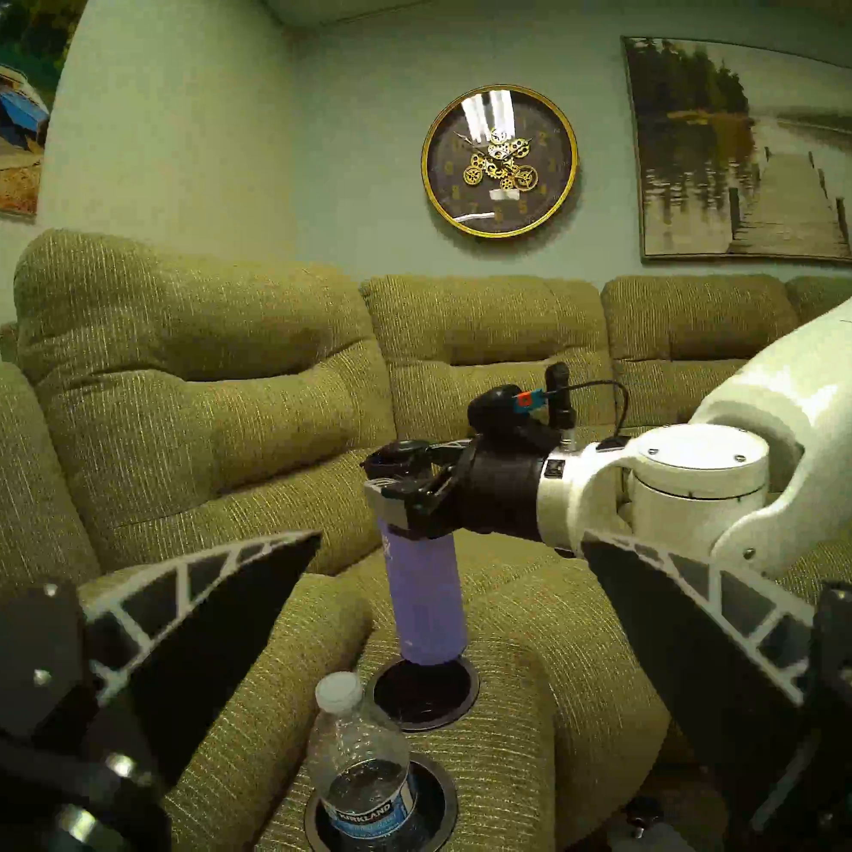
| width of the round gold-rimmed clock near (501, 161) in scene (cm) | 60.2 |
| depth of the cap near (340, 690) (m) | 0.236 |
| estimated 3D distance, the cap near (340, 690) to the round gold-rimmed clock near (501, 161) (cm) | 177.0 |
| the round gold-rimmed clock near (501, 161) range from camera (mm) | 1534 |
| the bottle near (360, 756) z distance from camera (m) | 0.228 |
